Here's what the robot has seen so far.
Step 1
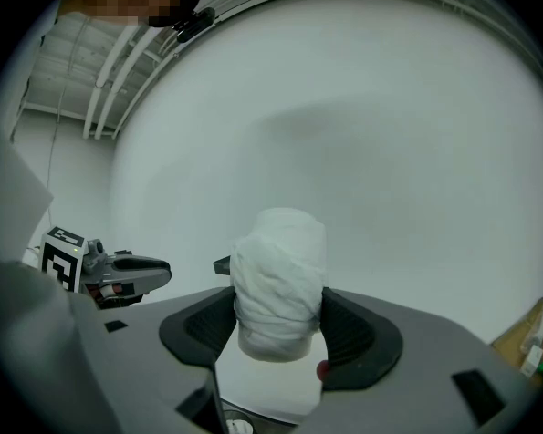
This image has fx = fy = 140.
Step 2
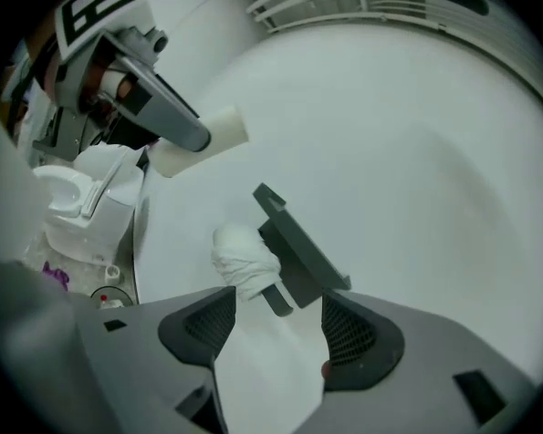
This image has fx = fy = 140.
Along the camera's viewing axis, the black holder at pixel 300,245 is 15 cm out.
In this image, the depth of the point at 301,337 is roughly 19 cm.
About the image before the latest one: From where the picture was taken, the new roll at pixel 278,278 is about 9 cm away.
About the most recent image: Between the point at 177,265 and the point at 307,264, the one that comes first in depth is the point at 307,264.
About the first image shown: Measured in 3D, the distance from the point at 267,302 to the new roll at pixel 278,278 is 2 cm.
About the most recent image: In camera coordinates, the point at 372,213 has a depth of 18 cm.
